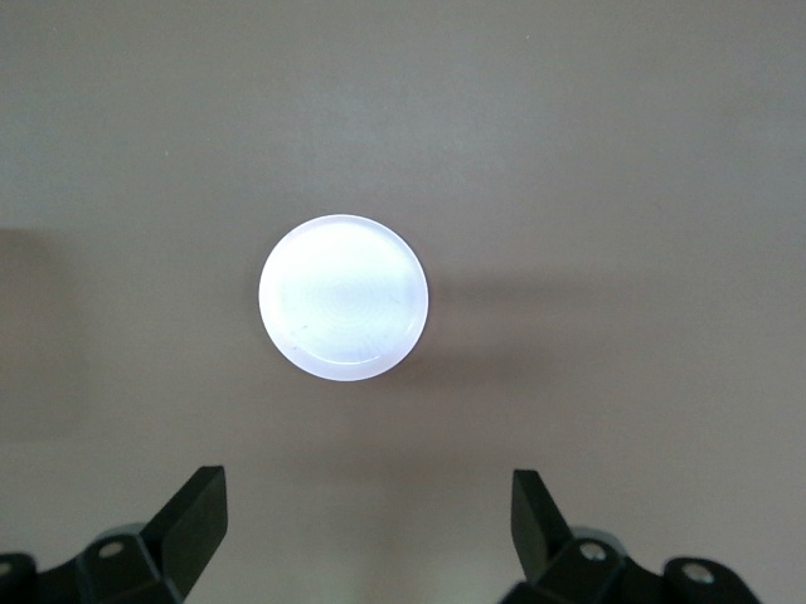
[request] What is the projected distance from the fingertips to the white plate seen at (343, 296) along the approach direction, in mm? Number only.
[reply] 389
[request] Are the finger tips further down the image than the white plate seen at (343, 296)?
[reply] yes
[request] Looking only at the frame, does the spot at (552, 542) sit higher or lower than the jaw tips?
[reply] lower
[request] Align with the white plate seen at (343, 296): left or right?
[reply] left
